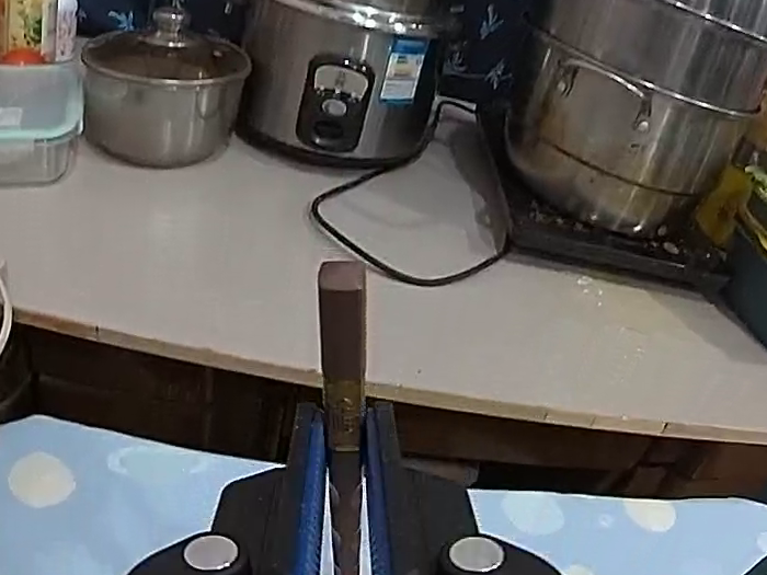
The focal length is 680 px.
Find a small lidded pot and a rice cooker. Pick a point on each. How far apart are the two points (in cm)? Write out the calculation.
Small lidded pot: at (163, 93), depth ≈ 65.5 cm
Rice cooker: at (346, 45), depth ≈ 67.7 cm
Gap across the image ≈ 19.3 cm
Depth gap = 67.7 - 65.5 = 2.2 cm
Distance = √(gap across the image² + depth gap²) = √(19.3² + 2.2²) = 19.4 cm
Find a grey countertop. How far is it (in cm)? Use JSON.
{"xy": [231, 246], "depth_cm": 60.8}
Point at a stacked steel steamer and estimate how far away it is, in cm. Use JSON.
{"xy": [649, 59], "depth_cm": 57.7}
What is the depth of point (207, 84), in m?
0.668
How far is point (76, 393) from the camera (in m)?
0.664
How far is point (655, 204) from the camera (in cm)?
66.3
